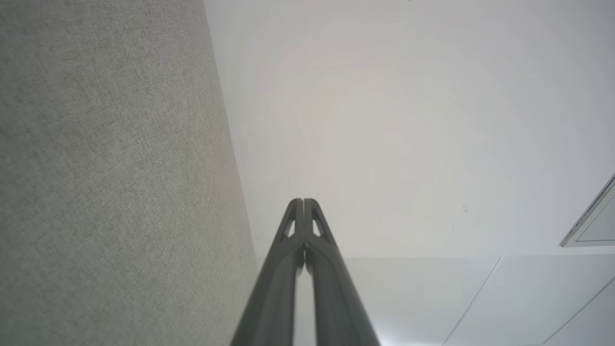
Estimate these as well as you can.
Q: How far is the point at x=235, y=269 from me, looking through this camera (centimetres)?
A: 32.1 centimetres
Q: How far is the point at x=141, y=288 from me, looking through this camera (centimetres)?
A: 16.3 centimetres
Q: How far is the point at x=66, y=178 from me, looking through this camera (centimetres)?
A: 11.5 centimetres
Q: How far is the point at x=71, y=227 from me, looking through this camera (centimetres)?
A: 11.8 centimetres
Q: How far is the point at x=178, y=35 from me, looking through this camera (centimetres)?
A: 20.5 centimetres
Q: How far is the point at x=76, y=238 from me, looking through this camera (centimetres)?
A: 12.0 centimetres
